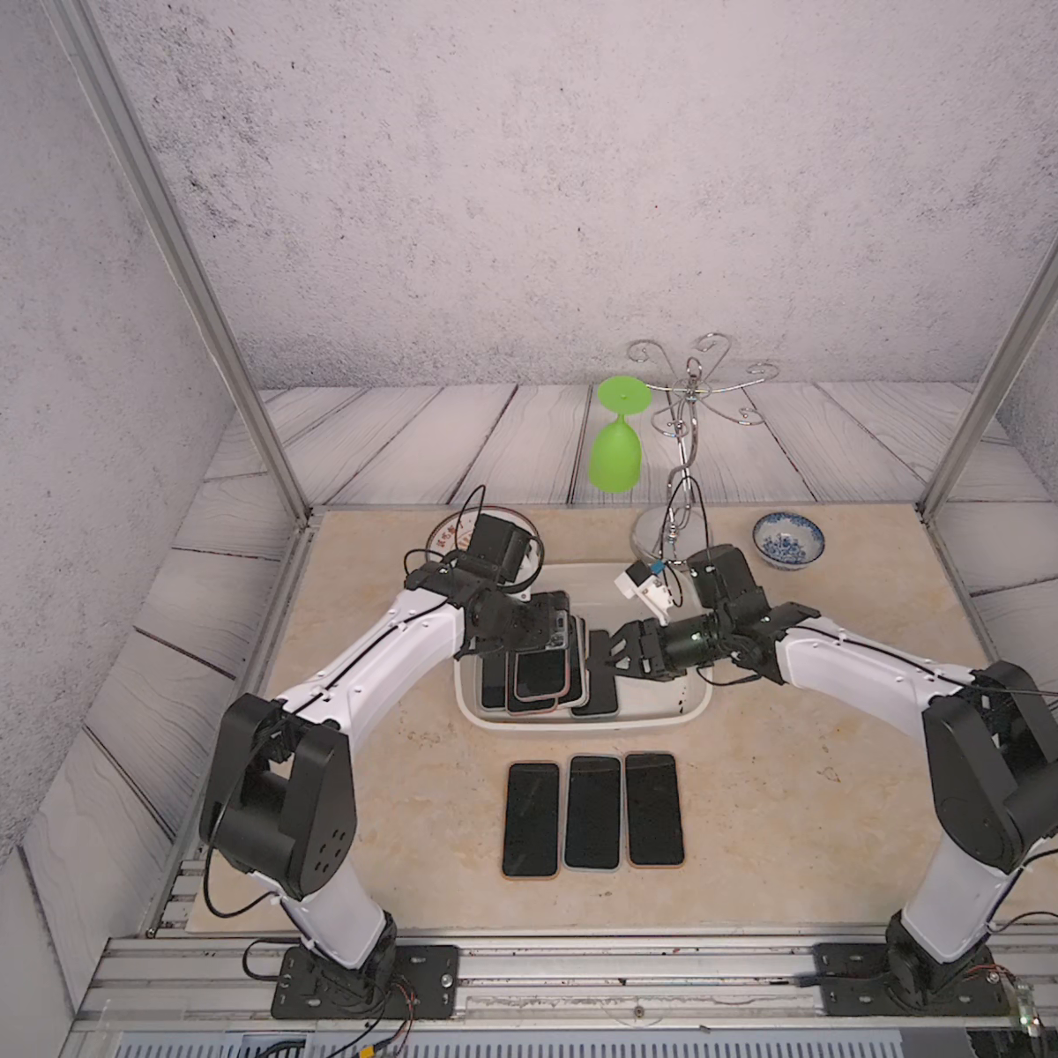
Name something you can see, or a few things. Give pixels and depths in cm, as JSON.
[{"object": "blue white porcelain bowl", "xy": [786, 540], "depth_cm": 116.4}, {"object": "green plastic wine glass", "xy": [614, 453], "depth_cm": 98.8}]
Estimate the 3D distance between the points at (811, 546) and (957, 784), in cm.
68.8
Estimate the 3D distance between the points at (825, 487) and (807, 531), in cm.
15.6
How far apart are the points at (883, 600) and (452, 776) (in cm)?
74.2
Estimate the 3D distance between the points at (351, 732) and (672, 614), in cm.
43.1
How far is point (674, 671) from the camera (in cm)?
78.7
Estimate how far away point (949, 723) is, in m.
0.478
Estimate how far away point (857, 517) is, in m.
1.228
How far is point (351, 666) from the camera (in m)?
0.524
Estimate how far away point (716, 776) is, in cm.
91.0
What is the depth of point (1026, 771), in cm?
49.9
